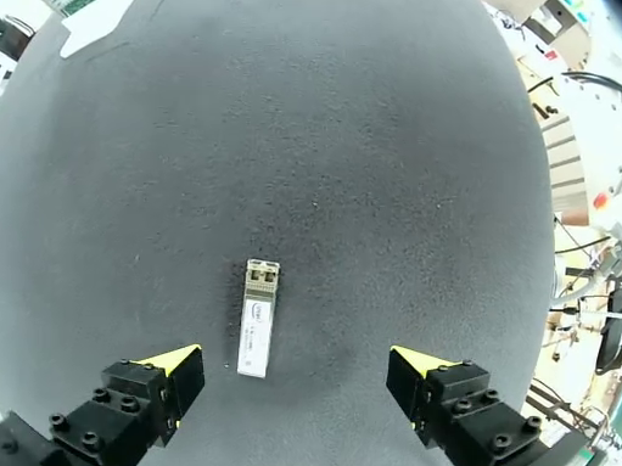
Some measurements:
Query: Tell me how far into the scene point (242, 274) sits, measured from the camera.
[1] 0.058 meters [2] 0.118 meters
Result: 2
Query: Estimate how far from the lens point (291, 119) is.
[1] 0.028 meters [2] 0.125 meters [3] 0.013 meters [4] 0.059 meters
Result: 2
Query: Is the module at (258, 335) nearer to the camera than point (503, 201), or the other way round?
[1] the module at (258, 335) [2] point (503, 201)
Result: 1
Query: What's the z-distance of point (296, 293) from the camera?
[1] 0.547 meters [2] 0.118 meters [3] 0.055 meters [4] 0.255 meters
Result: 2
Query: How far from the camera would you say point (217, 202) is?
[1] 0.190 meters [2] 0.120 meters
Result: 2
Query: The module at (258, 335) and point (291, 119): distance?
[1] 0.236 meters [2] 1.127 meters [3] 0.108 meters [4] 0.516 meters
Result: 3
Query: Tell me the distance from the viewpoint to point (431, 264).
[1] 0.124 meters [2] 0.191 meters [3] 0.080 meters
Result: 1
